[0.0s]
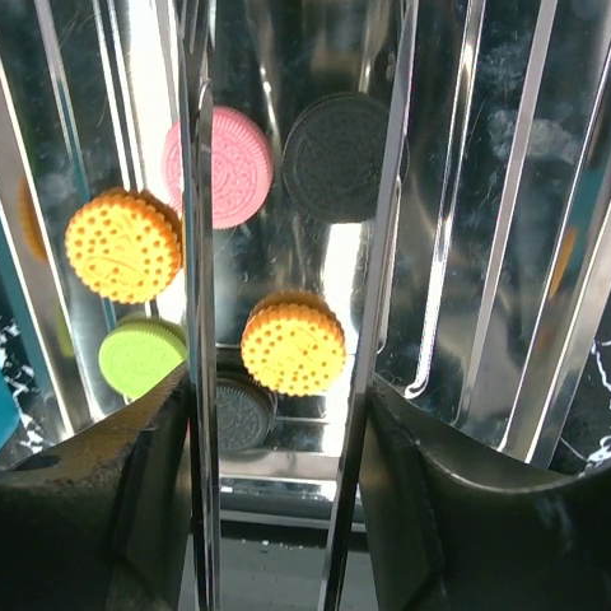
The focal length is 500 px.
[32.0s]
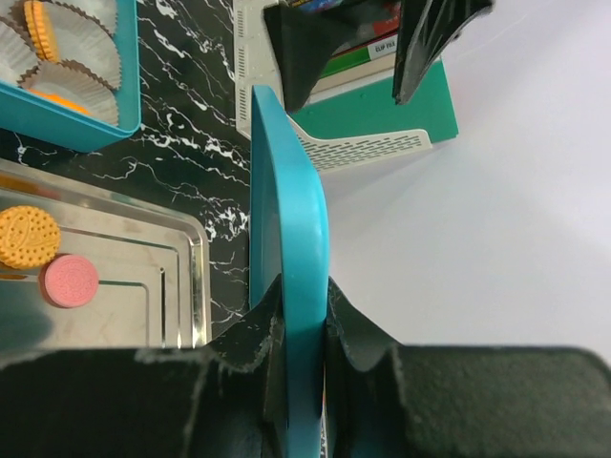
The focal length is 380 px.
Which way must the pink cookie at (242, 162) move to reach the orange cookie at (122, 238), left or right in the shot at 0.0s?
Left.
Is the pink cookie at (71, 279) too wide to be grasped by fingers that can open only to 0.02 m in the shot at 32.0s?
Yes.
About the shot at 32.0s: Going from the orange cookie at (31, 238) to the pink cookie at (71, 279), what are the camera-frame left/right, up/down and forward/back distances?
Right 0.013 m, then down 0.034 m, then forward 0.027 m.
